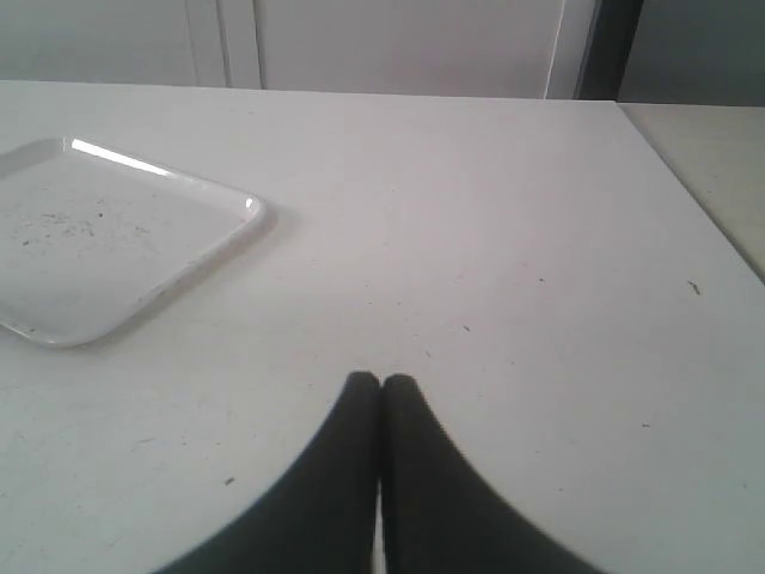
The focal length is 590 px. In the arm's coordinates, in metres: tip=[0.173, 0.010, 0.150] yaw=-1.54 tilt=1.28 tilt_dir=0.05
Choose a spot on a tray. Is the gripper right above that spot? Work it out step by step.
Tray: at (104, 226)
Where the gripper would land: below the image
Offset right in the image: about -0.210 m
Offset up in the image: about 0.298 m
Image right, in the arm's axes = (cos(yaw), sin(yaw)) = (cos(-1.54), sin(-1.54)) = (0.031, -1.000)
Image up, in the arm's axes = (-sin(yaw), cos(yaw)) = (1.000, 0.031)
Move = offset right * image right + offset up * image up = -0.210 * (0.031, -1.000) + 0.298 * (1.000, 0.031) = (0.291, 0.219) m
Goal = tip + move = (0.173, 0.010) + (0.291, 0.219) = (0.464, 0.229) m
Distance to move = sqrt(0.291^2 + 0.219^2) = 0.364 m
Lined up (within 0.02 m)? 0.364 >= 0.02, so no
